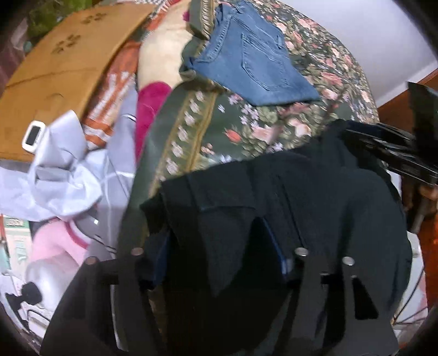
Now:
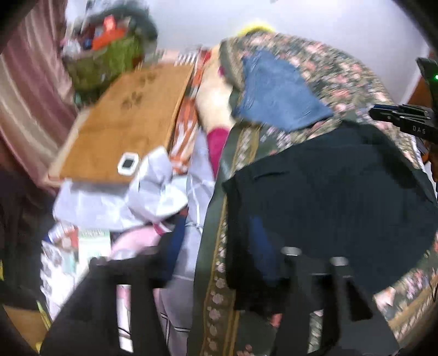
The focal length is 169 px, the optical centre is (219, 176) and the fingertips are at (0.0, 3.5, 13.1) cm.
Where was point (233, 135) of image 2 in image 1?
[176, 97]
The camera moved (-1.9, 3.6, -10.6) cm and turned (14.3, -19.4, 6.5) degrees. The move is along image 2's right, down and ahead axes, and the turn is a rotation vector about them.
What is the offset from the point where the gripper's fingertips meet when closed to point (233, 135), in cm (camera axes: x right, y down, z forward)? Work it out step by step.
Same point in image 1: (176, 97)
Lens distortion: too large to triangulate
Depth by eye ≈ 29.2 cm
Right of the camera ≈ 2.5 cm
Down from the camera ≈ -7.4 cm
Offset = (right, down, depth) − fingertips = (2.5, -7.4, 29.2) − (0.0, 3.5, 13.1) = (2.5, -10.9, 16.1) cm
Between the fingers? no
